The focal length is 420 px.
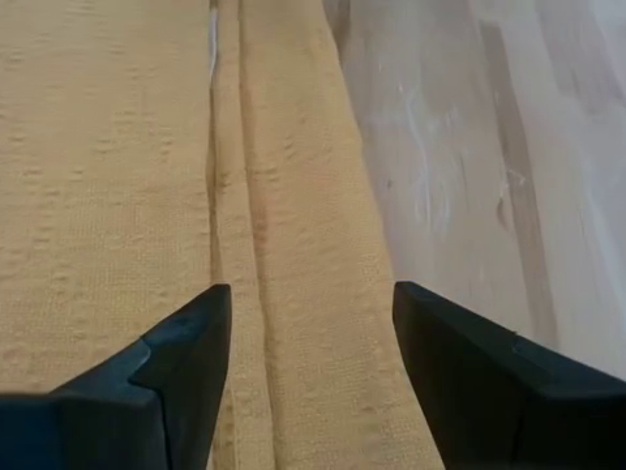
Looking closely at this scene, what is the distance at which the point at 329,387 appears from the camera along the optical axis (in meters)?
0.165

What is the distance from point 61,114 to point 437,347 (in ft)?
0.670

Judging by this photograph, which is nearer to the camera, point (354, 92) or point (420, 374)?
point (420, 374)

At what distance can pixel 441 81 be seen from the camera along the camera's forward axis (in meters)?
0.257

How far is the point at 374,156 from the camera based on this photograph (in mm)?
224

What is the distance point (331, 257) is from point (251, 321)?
4.6 cm

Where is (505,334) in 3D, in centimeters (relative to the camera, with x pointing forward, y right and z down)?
(7.9, 3.4, 1.8)

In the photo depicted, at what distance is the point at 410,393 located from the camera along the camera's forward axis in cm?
16.8

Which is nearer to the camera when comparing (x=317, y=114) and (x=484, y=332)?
(x=484, y=332)

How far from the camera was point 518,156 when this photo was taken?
0.787 ft

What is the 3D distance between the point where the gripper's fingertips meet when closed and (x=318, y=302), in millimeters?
72

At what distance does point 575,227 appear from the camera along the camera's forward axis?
22.4 centimetres

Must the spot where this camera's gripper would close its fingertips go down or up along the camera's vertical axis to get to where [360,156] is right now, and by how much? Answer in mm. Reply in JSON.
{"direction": "up", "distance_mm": 59}

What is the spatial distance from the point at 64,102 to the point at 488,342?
21.8 centimetres

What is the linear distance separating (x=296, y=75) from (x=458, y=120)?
0.094m

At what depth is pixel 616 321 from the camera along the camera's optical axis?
0.667ft

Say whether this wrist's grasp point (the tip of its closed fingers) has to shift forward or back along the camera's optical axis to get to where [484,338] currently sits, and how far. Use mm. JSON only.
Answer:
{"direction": "back", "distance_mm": 33}

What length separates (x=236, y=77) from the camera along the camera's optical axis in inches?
9.06

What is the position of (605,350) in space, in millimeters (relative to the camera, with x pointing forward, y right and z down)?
(196, 127, 50)

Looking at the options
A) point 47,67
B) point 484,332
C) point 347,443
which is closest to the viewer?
point 484,332

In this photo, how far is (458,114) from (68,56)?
216 millimetres

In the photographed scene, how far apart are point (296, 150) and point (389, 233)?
0.062 metres

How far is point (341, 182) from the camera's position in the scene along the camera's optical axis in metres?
0.210

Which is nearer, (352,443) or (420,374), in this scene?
(420,374)

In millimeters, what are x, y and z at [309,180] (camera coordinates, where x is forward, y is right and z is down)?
(208, -2, -26)

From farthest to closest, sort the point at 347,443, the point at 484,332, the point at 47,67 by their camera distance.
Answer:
the point at 47,67
the point at 347,443
the point at 484,332

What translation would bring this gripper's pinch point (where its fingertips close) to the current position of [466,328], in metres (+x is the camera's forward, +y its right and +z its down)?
(-0.029, 0.028, -0.002)
